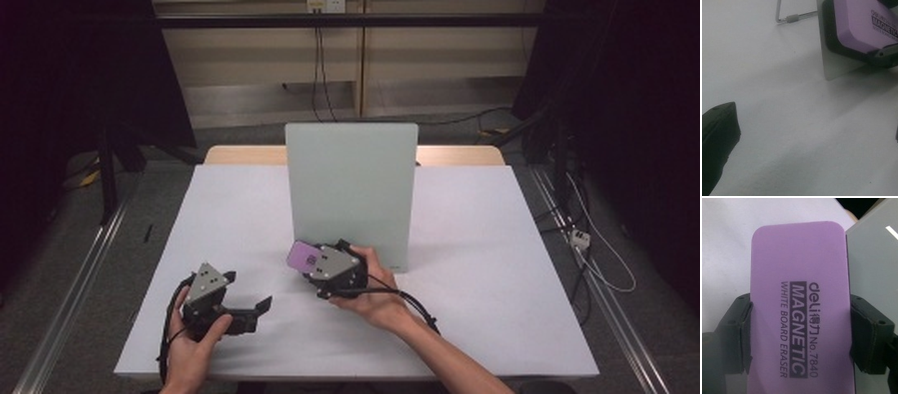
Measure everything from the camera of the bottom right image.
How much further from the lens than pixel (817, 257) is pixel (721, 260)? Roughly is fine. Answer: About 3 inches
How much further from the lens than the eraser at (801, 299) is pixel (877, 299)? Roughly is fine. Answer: About 1 inch
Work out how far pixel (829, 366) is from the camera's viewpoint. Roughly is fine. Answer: About 3 inches
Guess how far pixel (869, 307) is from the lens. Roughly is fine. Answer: About 3 inches
